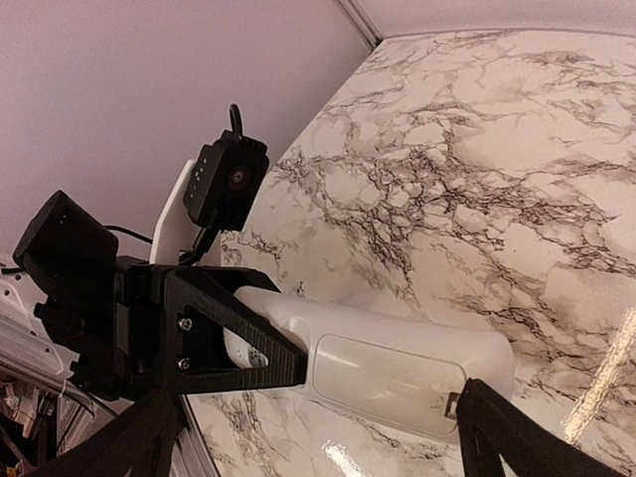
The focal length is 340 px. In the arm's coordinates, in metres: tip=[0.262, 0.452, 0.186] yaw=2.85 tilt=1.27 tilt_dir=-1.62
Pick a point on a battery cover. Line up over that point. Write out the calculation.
Battery cover: pixel (382, 371)
Where the gripper would land: (373, 421)
Error right in the image ≈ 0.011 m
Error up in the image ≈ 0.016 m
Image right, in the arm's axes = (cos(yaw), sin(yaw)) = (cos(2.85), sin(2.85)) = (-0.958, 0.287)
Image up, in the arm's axes = (-sin(yaw), cos(yaw)) = (-0.287, -0.958)
Move = error right · image right + error up · image up = 0.011 · (-0.958, 0.287) + 0.016 · (-0.287, -0.958) = (-0.015, -0.012) m
New position = tip + move = (0.262, 0.452) + (-0.015, -0.012) = (0.247, 0.440) m
Length of the move = √((-0.015)² + (-0.012)²) = 0.019 m
Lined up before the move (within 0.02 m)? 0.019 < 0.02, so yes
